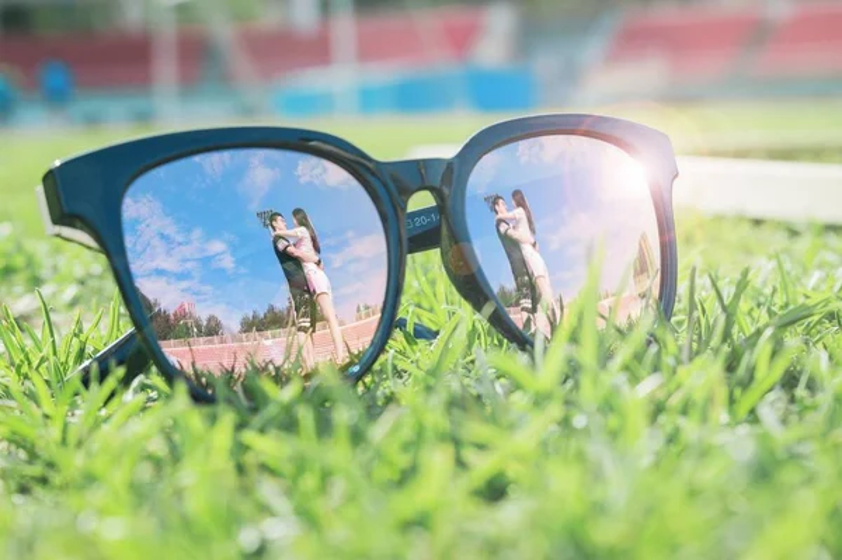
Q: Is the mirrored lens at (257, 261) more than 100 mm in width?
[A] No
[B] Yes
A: [A] No
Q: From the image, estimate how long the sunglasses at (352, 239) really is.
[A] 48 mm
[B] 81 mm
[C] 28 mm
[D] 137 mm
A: [D] 137 mm
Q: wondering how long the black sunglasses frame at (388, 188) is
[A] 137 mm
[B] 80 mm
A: [A] 137 mm
